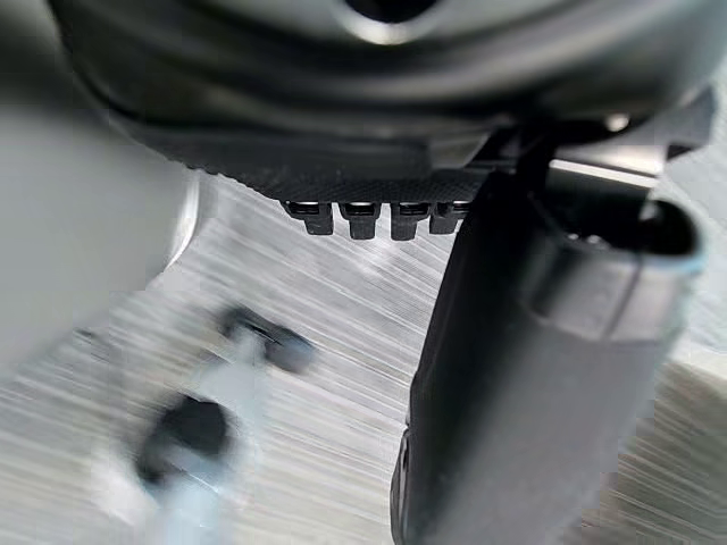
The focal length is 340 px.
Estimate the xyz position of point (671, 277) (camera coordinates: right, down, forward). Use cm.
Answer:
(3.3, -0.1, 3.8)

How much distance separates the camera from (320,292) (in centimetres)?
61.9

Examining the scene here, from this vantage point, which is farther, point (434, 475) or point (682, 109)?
point (434, 475)

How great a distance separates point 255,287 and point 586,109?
0.600 meters

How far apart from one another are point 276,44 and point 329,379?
0.671 metres

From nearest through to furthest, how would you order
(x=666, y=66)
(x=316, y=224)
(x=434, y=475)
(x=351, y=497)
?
(x=666, y=66) → (x=434, y=475) → (x=316, y=224) → (x=351, y=497)

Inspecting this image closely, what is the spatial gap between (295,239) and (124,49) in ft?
1.828

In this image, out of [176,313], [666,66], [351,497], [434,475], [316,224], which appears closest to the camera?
[666,66]

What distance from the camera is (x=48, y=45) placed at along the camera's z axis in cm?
15.5

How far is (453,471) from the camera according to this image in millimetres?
60

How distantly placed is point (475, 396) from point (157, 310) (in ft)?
2.100

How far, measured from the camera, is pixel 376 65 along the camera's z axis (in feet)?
0.133

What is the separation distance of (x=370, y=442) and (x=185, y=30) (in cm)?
78.4

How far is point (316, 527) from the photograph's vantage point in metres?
0.763

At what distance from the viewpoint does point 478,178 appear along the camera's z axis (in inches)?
2.73

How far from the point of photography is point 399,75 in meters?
0.041

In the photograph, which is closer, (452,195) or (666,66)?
(666,66)

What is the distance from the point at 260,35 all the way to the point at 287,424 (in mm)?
725

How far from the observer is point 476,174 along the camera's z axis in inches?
2.59

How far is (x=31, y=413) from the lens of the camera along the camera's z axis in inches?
22.03

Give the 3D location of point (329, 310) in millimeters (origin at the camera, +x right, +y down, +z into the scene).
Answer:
(-96, 39, 632)

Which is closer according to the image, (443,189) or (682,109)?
(682,109)

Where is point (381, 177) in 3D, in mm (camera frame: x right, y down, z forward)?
(0, -23, 70)
